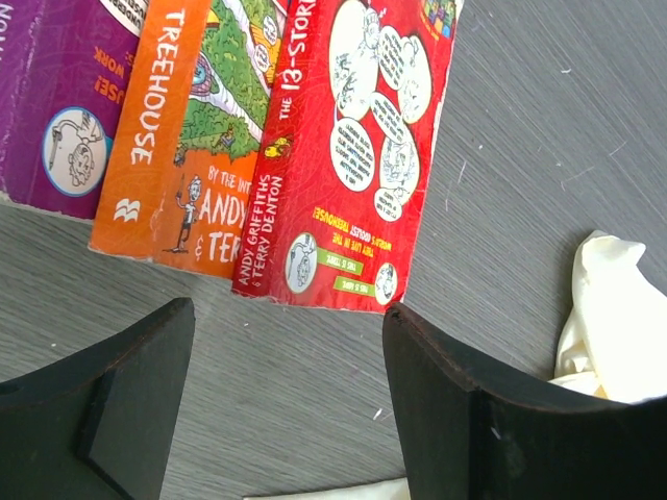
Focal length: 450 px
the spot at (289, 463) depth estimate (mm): 260
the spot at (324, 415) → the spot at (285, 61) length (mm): 200
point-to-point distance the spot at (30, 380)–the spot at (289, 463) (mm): 212
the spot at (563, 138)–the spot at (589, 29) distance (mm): 93
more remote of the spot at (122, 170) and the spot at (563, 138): spot at (563, 138)
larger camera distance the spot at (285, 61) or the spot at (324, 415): spot at (324, 415)
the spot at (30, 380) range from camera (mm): 76
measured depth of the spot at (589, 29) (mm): 381
